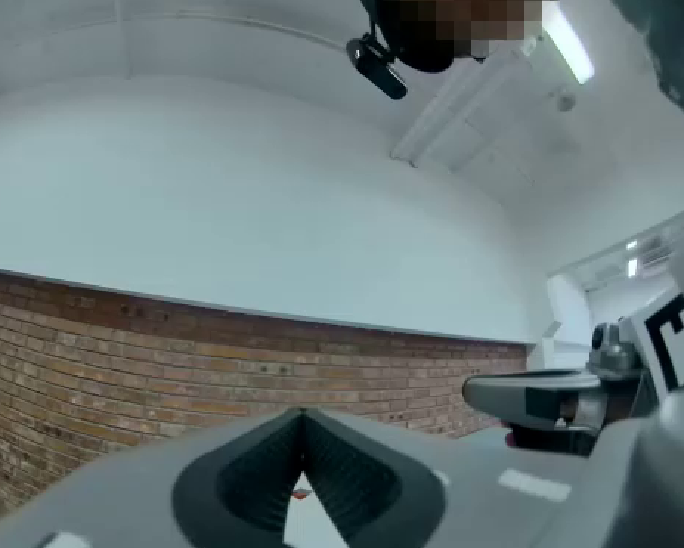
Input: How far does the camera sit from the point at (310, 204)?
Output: around 109.8 cm
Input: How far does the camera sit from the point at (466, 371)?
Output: around 139.0 cm
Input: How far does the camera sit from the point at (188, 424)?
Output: around 60.7 cm
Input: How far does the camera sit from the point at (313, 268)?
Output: around 96.7 cm
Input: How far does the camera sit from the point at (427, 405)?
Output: around 114.4 cm
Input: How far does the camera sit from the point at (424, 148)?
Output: around 168.8 cm
